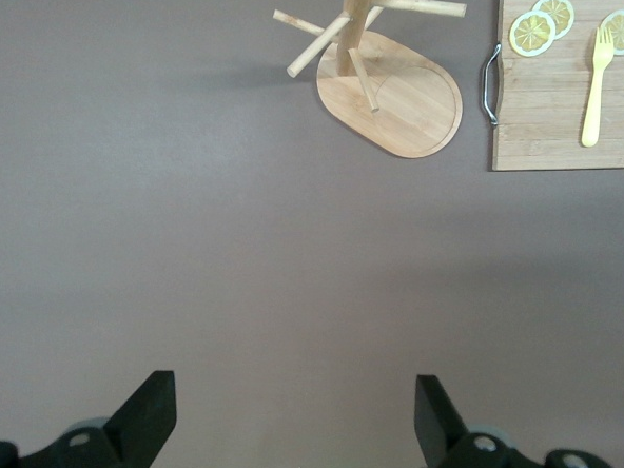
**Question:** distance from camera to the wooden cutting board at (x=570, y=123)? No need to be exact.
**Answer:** 58 cm

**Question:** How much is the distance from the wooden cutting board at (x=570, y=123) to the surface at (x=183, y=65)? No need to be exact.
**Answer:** 56 cm

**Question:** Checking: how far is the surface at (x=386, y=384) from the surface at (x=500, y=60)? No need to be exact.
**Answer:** 52 cm

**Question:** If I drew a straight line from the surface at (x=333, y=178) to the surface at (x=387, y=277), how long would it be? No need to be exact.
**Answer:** 17 cm

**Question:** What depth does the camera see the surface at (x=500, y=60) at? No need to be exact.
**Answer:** 57 cm

